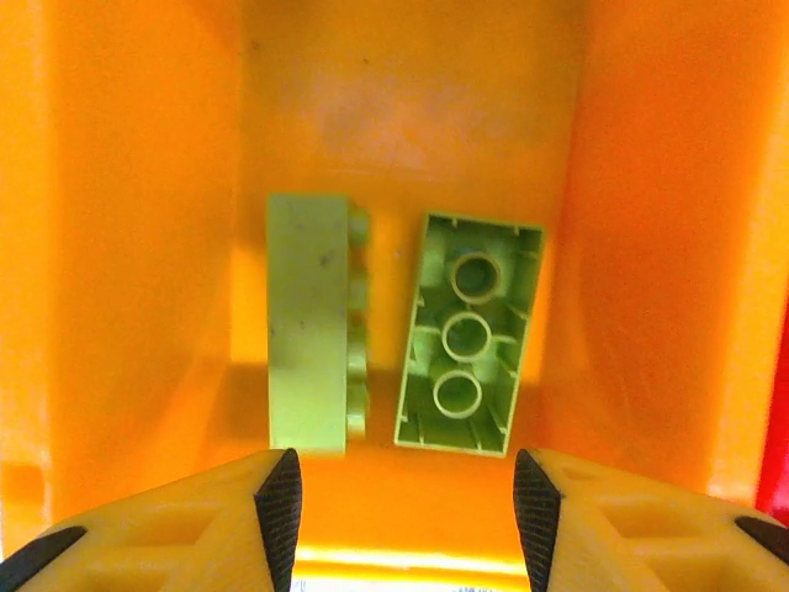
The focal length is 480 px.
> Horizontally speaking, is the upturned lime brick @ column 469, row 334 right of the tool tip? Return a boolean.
True
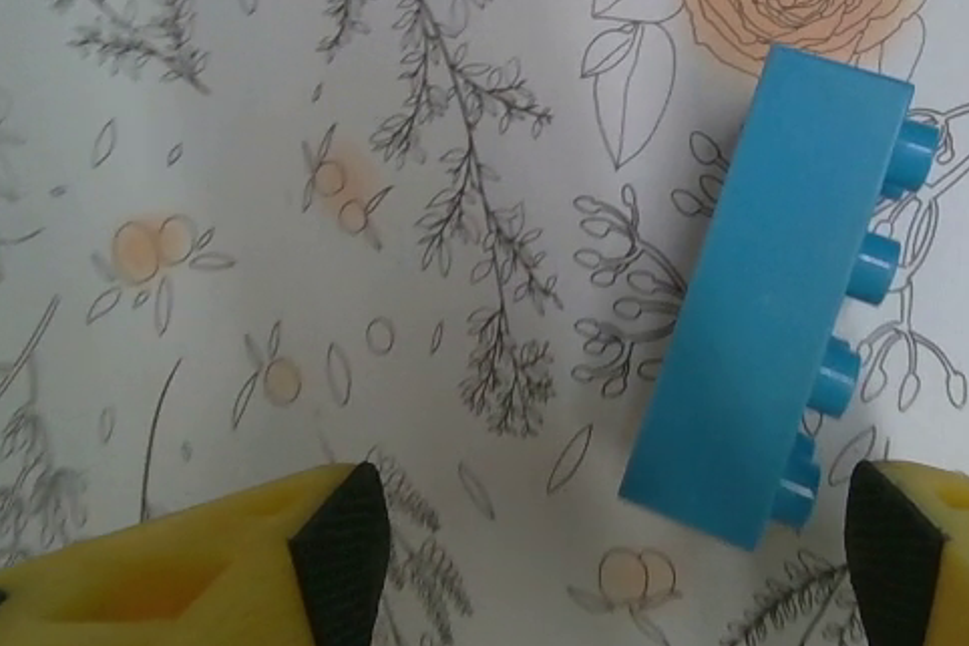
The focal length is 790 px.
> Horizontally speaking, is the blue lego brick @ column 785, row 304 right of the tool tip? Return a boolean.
True
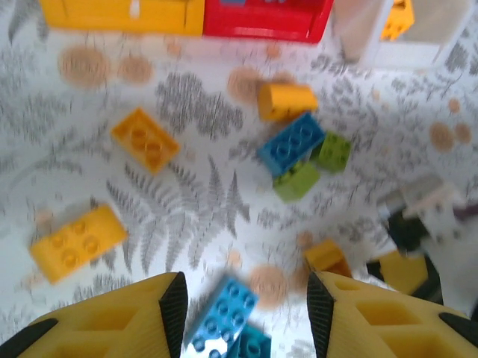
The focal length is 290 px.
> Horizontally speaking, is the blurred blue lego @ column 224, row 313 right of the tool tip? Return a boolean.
False
